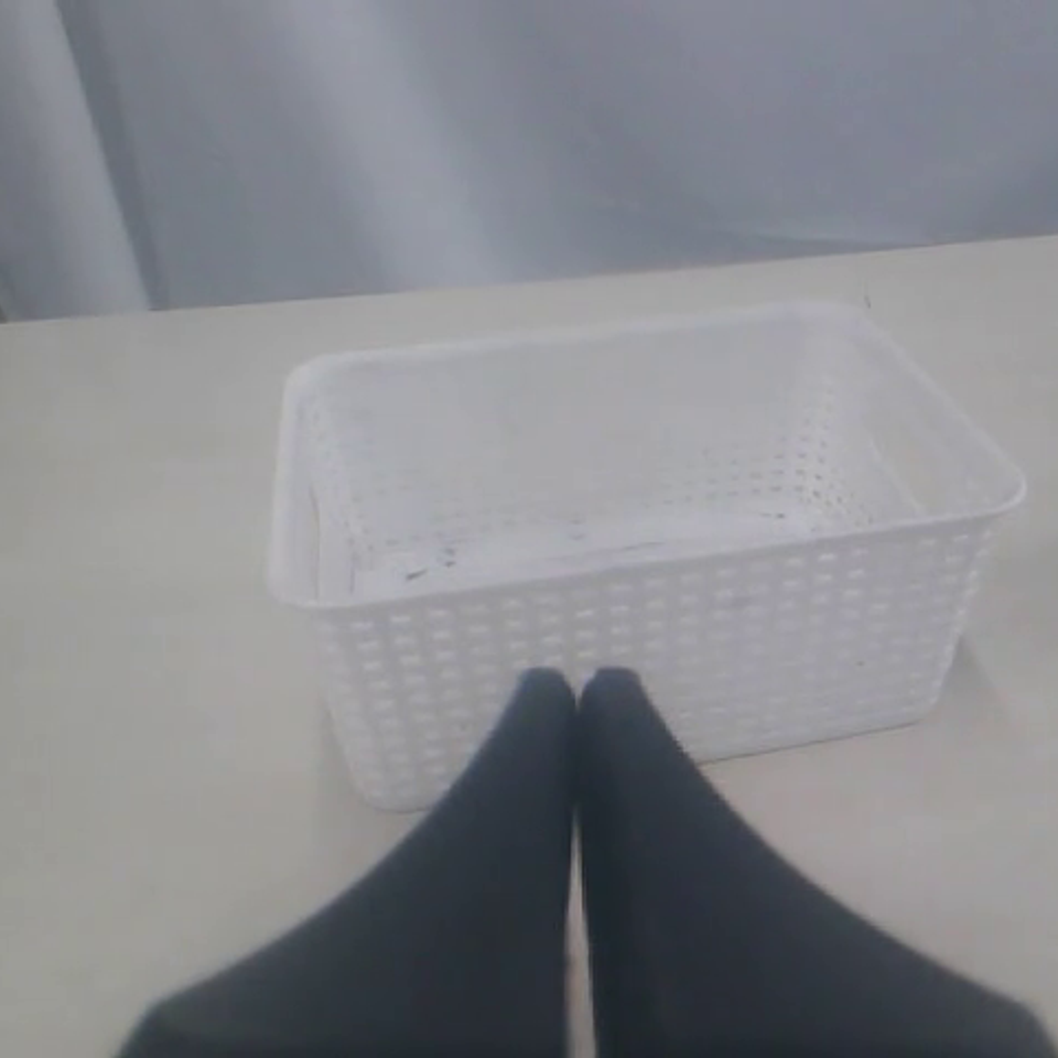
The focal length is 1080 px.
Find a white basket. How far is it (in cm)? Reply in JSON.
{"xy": [635, 532], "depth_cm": 44.8}
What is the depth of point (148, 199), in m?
0.75
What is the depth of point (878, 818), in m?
0.33
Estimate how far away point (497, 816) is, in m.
0.08
